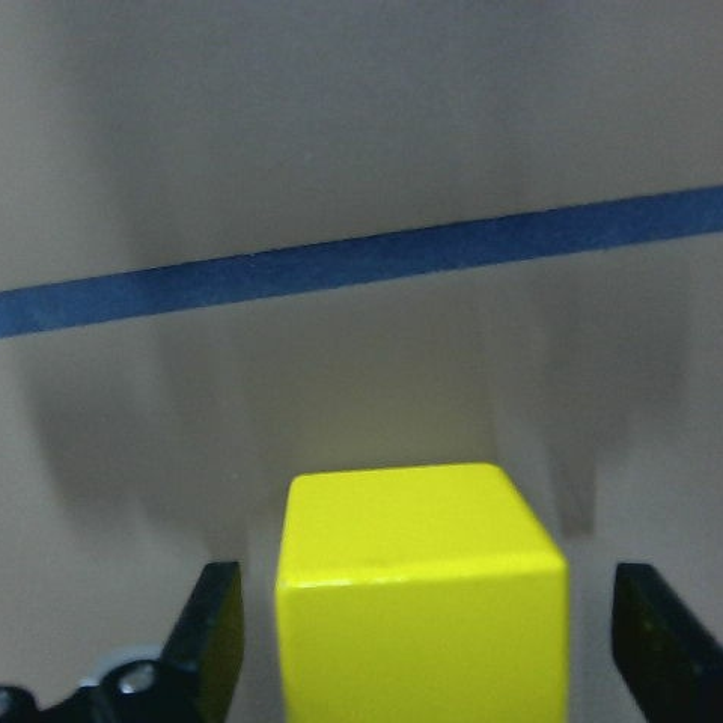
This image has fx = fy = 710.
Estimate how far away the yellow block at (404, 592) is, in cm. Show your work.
True span ≈ 5.0 cm
Edges: (276, 592), (568, 592)
Span in pixels = 568 - 276 = 292 px
Distance = focal length × true span / span in pixels = 710 × 5.0 / 292 = 12.2 cm
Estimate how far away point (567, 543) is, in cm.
18.0
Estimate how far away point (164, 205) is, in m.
0.158
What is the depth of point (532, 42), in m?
0.153
